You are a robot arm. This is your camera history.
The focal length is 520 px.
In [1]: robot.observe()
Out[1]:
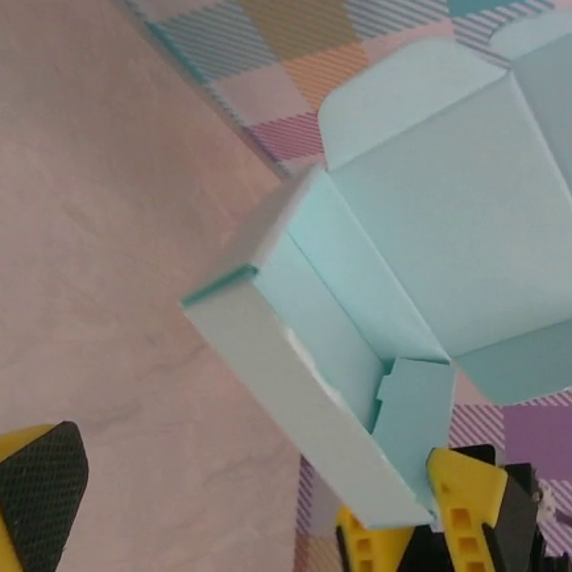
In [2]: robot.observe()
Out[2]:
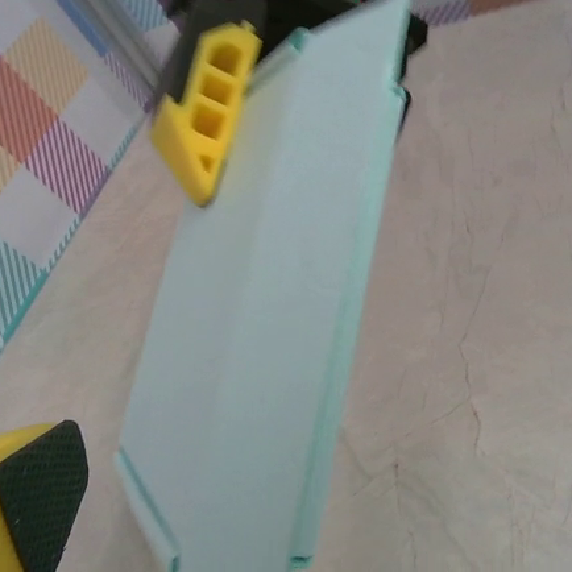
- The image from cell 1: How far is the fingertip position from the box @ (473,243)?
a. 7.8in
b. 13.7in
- a
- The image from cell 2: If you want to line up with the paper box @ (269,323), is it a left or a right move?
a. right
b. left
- b
